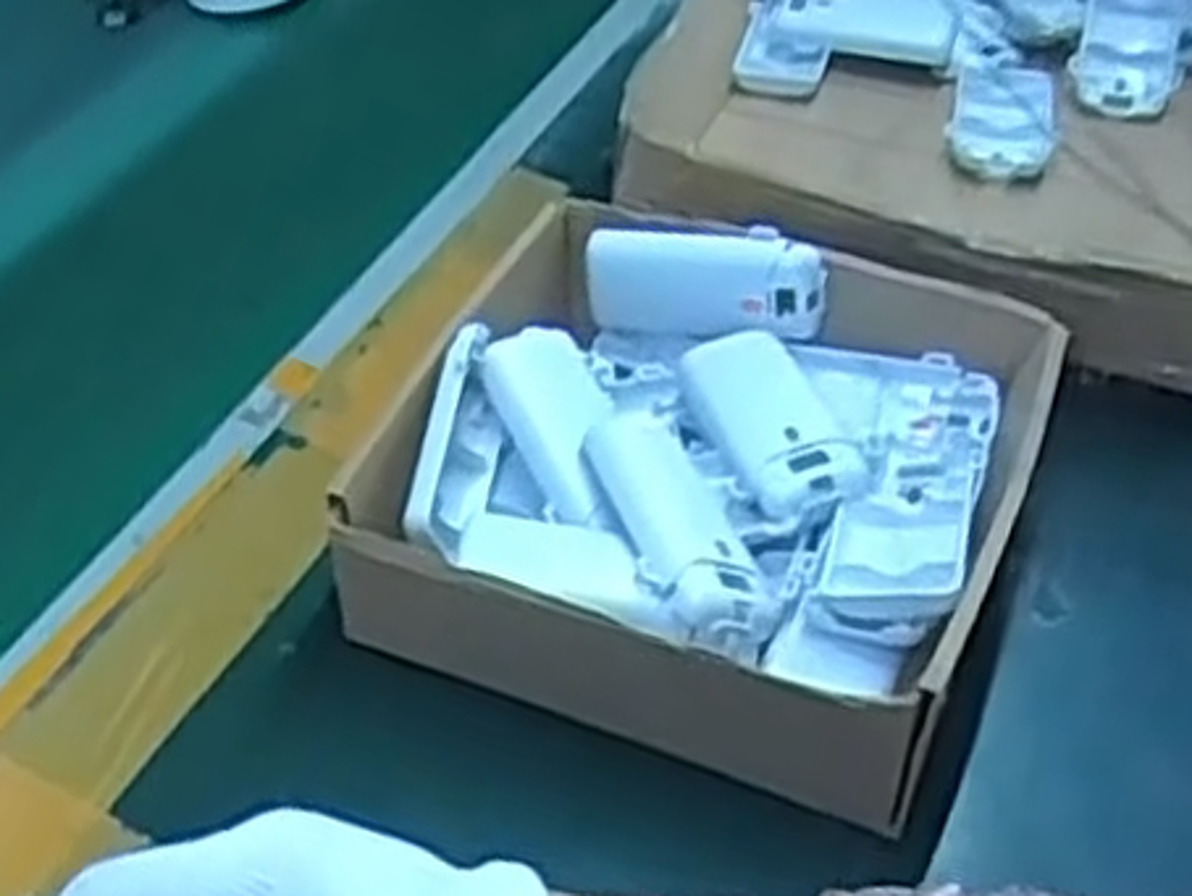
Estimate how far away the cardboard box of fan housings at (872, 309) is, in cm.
62.0
